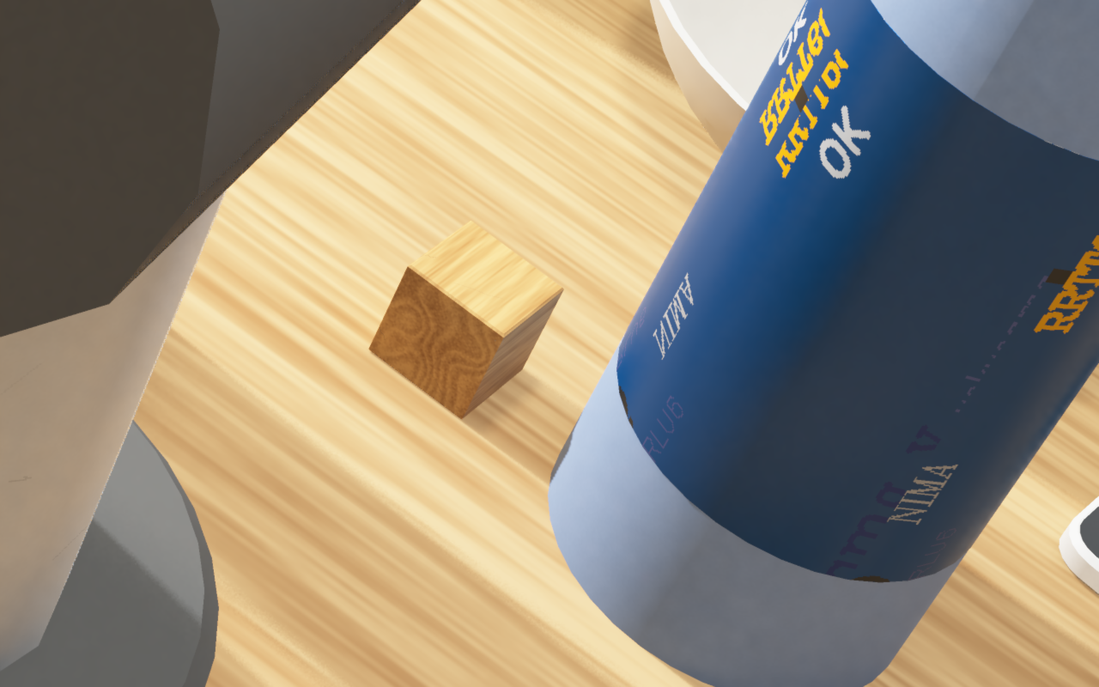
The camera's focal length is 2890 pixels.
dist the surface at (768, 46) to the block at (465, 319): 0.203 meters
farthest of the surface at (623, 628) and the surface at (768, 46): The surface at (768, 46)
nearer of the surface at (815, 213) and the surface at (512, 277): The surface at (815, 213)
